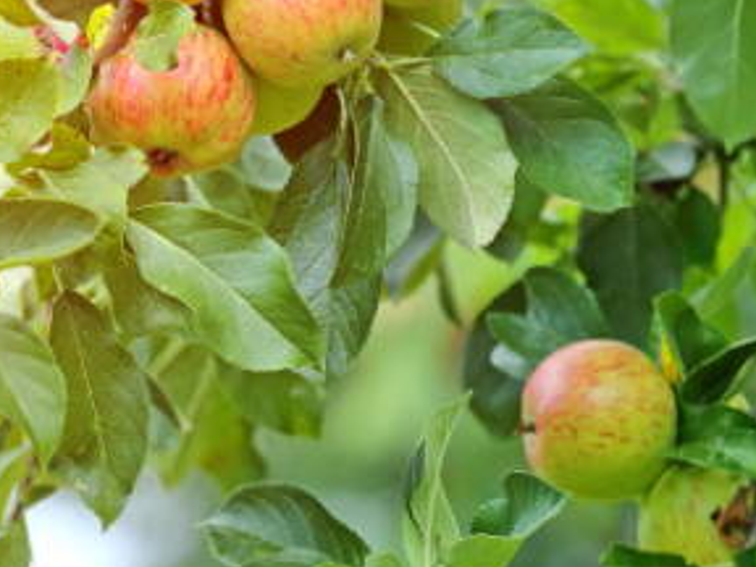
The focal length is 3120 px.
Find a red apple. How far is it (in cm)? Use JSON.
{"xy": [177, 103], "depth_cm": 112.1}
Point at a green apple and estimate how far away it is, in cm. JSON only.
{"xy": [599, 421], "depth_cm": 132.4}
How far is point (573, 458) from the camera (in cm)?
133.3
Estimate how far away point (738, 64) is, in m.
1.331
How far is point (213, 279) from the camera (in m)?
1.107
